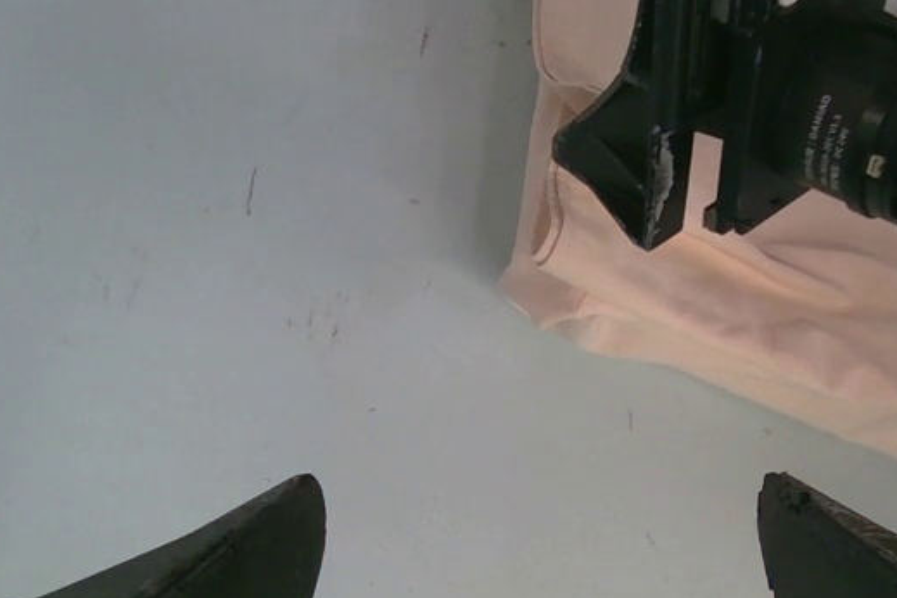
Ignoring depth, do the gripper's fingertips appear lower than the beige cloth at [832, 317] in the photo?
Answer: yes
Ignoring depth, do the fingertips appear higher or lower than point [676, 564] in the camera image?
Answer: higher
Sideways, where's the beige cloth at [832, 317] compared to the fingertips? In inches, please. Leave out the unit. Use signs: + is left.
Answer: -6.9
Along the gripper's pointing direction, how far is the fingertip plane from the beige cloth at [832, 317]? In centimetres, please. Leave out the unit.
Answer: 24.4
